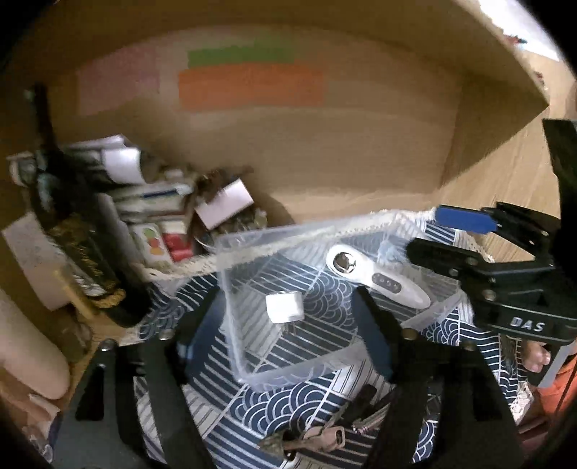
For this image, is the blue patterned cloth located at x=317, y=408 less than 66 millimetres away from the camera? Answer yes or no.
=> No
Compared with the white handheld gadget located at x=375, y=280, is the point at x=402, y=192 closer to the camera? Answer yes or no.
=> No
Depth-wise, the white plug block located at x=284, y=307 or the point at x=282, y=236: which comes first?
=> white plug block located at x=284, y=307
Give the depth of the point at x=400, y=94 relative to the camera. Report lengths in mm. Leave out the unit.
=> 290
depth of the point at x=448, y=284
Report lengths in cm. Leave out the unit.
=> 22.9
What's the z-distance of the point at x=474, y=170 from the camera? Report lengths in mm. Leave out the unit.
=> 321
